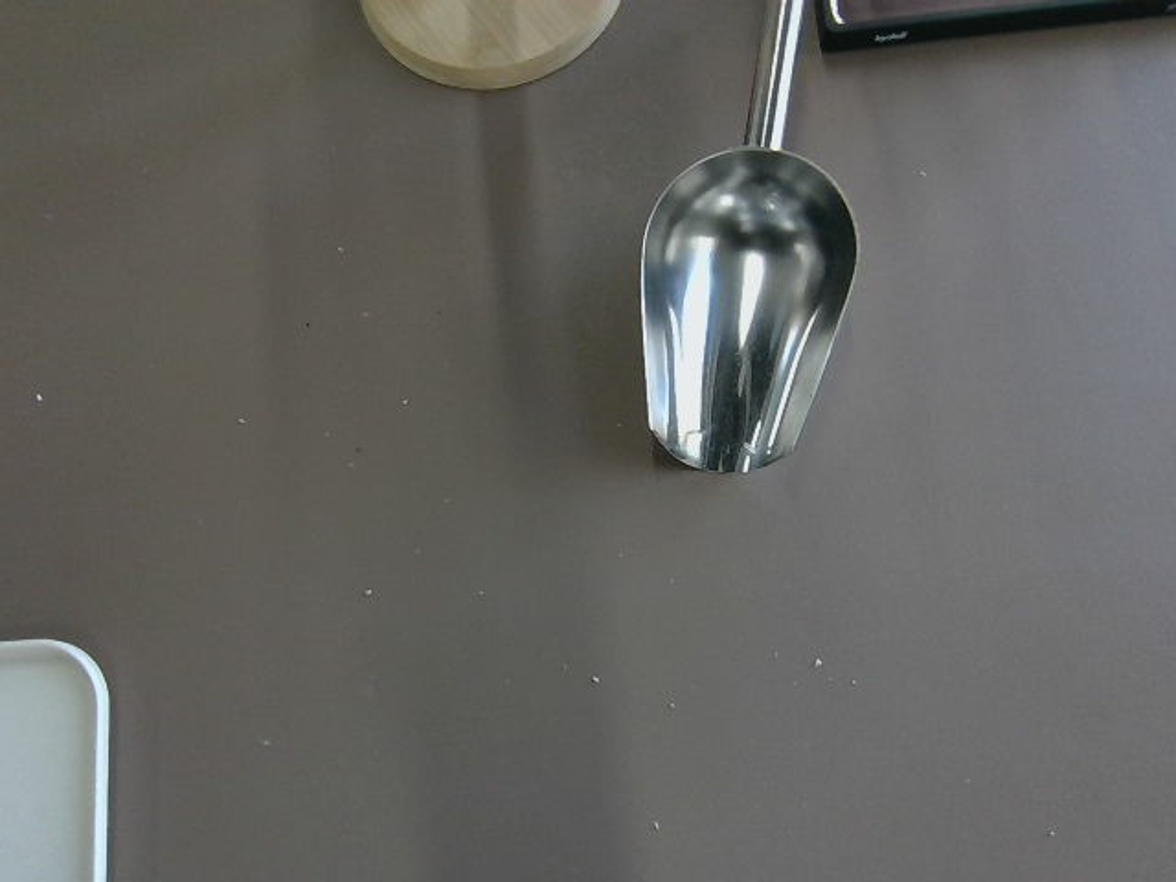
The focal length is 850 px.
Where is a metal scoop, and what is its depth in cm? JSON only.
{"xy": [746, 333], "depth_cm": 40.2}
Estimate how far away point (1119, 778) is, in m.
0.373
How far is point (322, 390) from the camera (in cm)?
43.6
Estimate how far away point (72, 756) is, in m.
0.412
